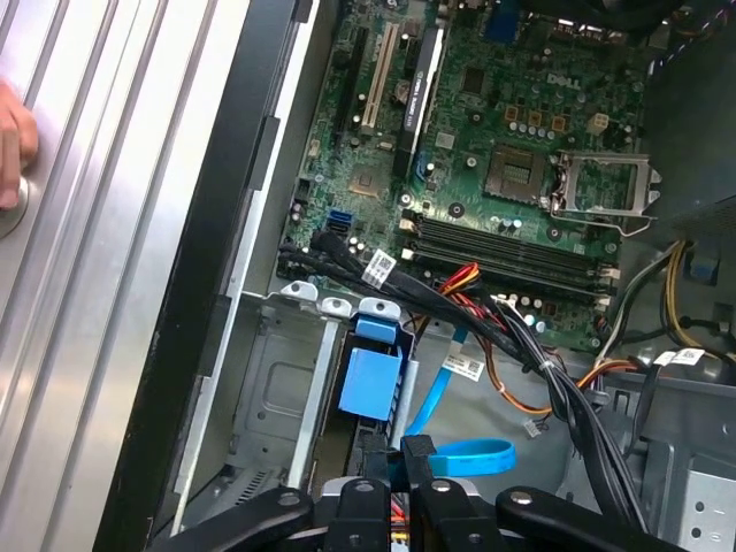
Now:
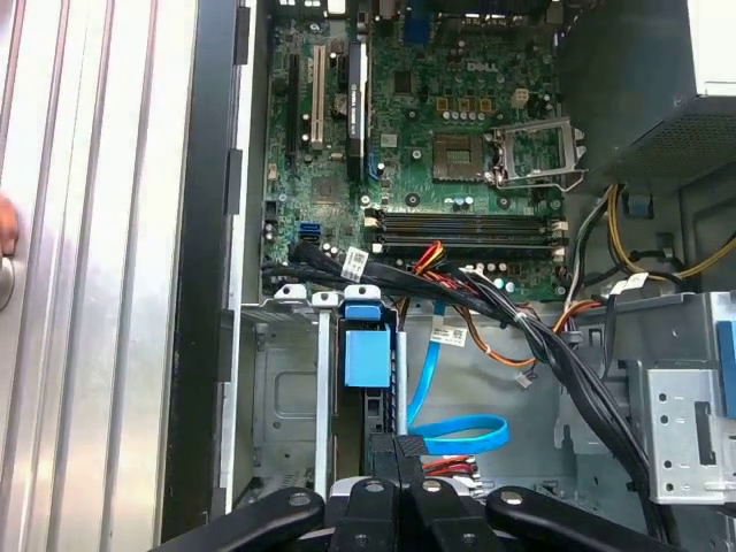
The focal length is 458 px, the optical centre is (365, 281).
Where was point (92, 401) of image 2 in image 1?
[79, 347]
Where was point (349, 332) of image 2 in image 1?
[355, 350]
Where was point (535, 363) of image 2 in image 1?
[549, 415]
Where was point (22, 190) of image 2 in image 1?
[54, 109]
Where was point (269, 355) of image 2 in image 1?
[269, 341]
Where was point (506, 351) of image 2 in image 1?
[521, 394]
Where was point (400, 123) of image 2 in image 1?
[461, 125]
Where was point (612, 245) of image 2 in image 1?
[664, 306]
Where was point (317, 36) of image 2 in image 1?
[393, 12]
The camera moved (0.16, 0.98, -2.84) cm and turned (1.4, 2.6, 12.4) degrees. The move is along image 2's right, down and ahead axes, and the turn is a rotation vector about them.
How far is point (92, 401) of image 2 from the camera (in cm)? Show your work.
Match in image 1: (79, 347)
Lens distortion: small
Corrected for the turn = (79, 347) rotated by (-1.4, -2.6, -12.4) degrees = (71, 425)
Parallax in y = 425 - 401 = 24 px
Pixels from centre = 425 - 281 = 144 px
Depth = (focal length × move down - pixels from centre × move ahead) / parallax = (458 × 0.98 - 144 × (-2.84)) / 24 = (448.84 - (-408.96)) / 24 = 857.8 / 24 = 35.7 cm
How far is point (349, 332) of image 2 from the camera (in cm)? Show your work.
Match in image 1: (355, 350)
Lens distortion: small
Corrected for the turn = (355, 350) rotated by (-1.4, -2.6, -12.4) degrees = (351, 364)
Parallax in y = 364 - 332 = 32 px
Pixels from centre = 364 - 281 = 83 px
Depth = (focal length × move down - pixels from centre × move ahead) / parallax = (458 × 0.98 - 83 × (-2.84)) / 32 = (448.84 - (-235.72)) / 32 = 684.56 / 32 = 21.4 cm
